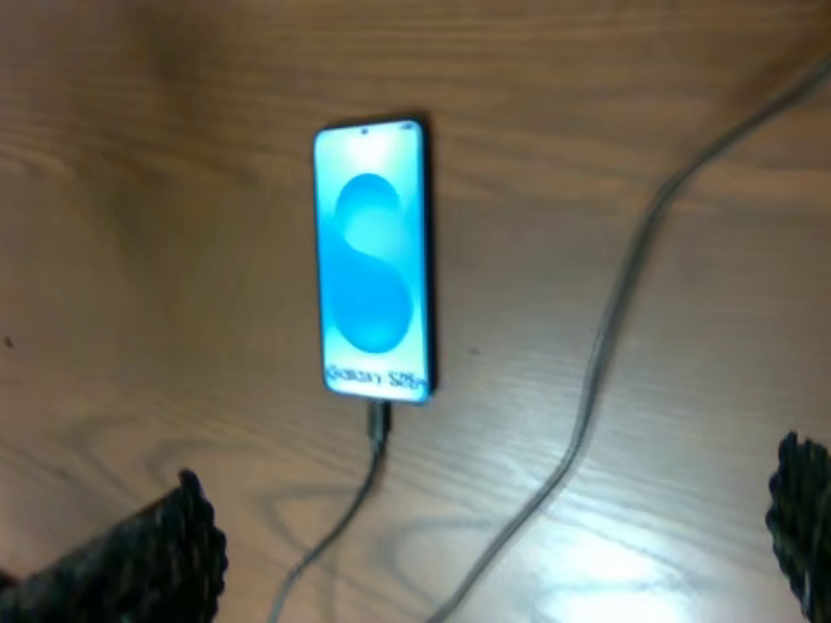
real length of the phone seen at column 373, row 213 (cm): 16
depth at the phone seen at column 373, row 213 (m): 0.32
